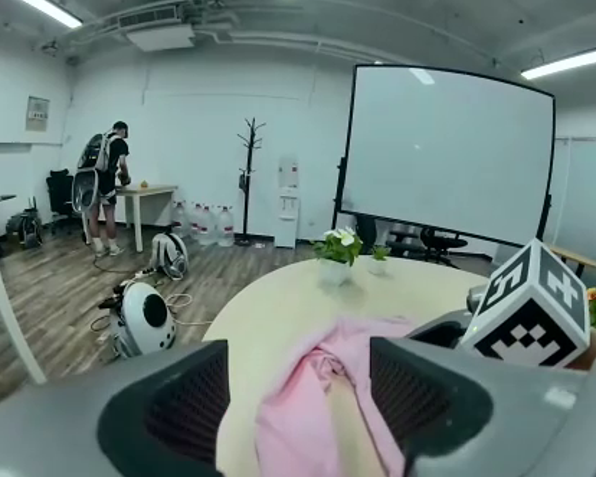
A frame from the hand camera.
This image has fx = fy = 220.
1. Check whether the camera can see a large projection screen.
yep
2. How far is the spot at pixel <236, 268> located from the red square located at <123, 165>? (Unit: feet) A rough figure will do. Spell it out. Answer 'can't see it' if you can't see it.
can't see it
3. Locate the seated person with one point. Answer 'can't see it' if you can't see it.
can't see it
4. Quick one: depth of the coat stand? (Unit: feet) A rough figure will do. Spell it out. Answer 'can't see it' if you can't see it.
nine feet
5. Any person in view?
yep
